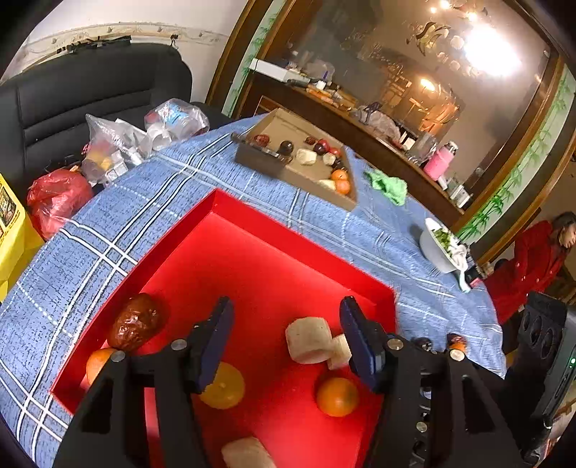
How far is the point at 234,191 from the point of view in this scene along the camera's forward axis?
274 millimetres

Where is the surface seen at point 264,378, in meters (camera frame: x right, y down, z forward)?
(-0.018, 0.105, 0.148)

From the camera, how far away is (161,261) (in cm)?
16.6

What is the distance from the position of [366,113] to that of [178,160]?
829 millimetres

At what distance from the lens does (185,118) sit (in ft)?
2.169

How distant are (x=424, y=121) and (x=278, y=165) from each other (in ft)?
3.113

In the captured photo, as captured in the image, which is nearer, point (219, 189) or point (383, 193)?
point (219, 189)

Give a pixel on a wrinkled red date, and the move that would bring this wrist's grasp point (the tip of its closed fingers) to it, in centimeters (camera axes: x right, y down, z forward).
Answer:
[135, 322], offset (-9.6, 1.6, -2.1)

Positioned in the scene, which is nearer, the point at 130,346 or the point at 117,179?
the point at 130,346

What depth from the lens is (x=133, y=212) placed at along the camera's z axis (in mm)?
178

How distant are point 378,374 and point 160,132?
0.882 meters

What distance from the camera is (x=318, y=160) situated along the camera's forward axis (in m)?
0.460

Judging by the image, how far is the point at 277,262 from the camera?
230 millimetres

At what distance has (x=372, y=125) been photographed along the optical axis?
0.868m

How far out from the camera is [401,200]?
557 millimetres

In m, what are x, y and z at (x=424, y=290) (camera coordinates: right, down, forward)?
(0.239, 0.084, 0.328)

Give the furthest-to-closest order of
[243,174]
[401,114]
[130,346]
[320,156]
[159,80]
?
[401,114] > [159,80] > [320,156] > [243,174] > [130,346]

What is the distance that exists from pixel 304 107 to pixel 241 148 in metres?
0.706
